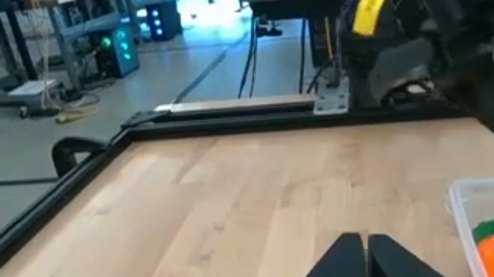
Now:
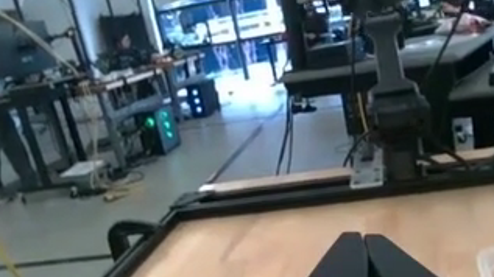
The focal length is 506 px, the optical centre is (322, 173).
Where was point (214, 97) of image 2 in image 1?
[175, 19]
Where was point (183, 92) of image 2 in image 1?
[142, 12]
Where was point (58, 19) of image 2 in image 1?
out of view
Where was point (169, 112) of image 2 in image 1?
[127, 33]
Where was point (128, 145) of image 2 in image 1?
[82, 65]
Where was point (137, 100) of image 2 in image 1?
[93, 17]
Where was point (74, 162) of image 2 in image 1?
[23, 80]
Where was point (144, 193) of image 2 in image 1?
[99, 116]
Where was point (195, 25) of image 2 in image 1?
out of view
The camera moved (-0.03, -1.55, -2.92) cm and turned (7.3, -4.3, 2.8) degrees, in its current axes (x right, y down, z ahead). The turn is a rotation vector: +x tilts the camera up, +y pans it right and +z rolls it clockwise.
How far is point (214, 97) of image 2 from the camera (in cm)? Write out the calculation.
Same point in image 1: (175, 19)
Lens distortion: small
Corrected for the turn = (175, 19) rotated by (-7.3, 4.3, -2.8) degrees = (214, 95)
Shift in y = 95 - 97 = -2 px, too small to triangulate
Estimated depth: about 535.5 cm
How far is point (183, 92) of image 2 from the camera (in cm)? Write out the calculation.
Same point in image 1: (142, 12)
Lens distortion: small
Corrected for the turn = (142, 12) rotated by (-7.3, 4.3, -2.8) degrees = (183, 91)
Shift in y = 91 - 92 = -1 px, too small to triangulate
Estimated depth: about 551.4 cm
